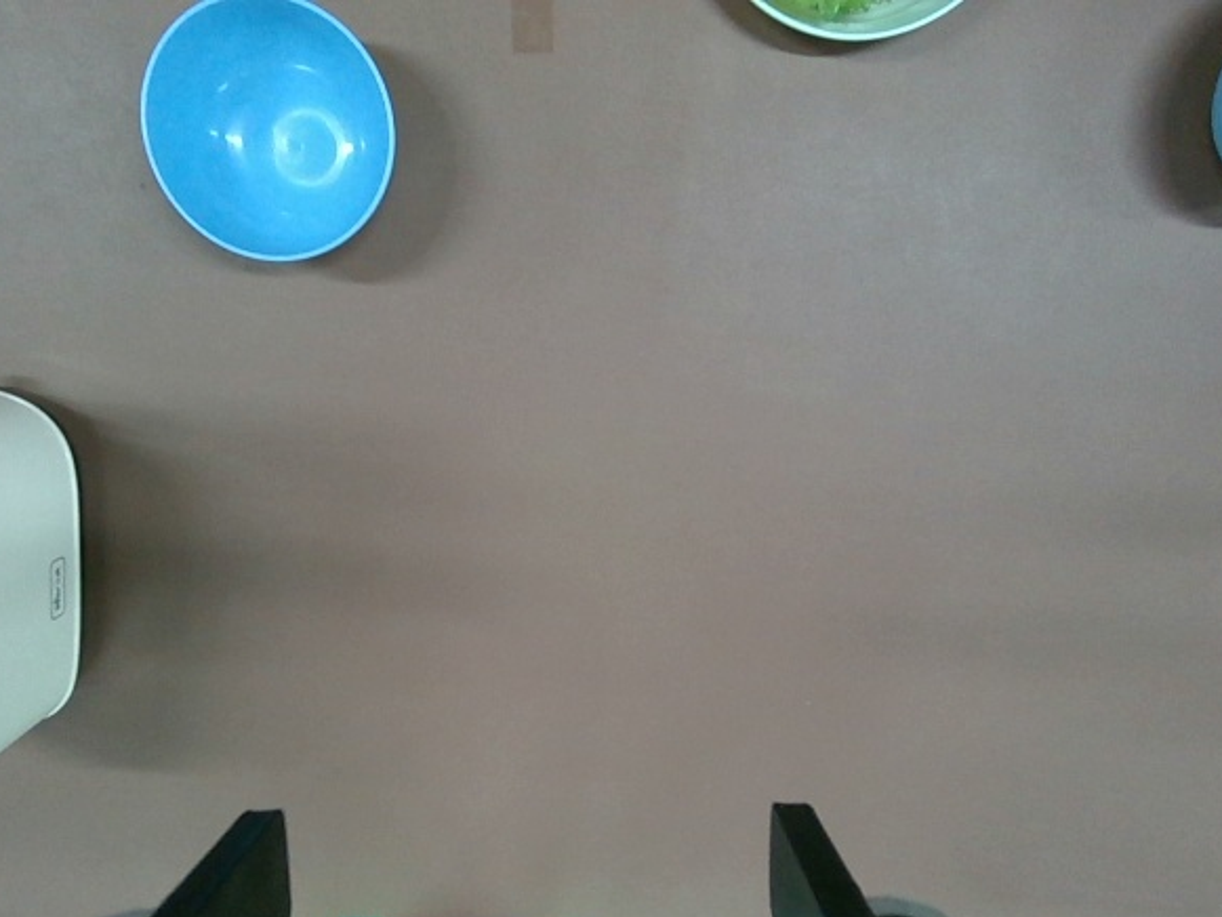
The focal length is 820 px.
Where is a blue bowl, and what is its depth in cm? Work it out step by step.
Position in the image: (268, 120)
Opposite edges: (144, 130), (394, 130)
Size in pixels = 394 - 144 = 250 px
Actual size ≈ 13.5 cm
Distance from the camera = focal length × actual size / size in pixels = 820 × 13.5 / 250 = 44.3 cm
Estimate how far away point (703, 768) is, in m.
0.610
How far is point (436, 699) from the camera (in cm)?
58.9
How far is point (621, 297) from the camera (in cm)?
51.4
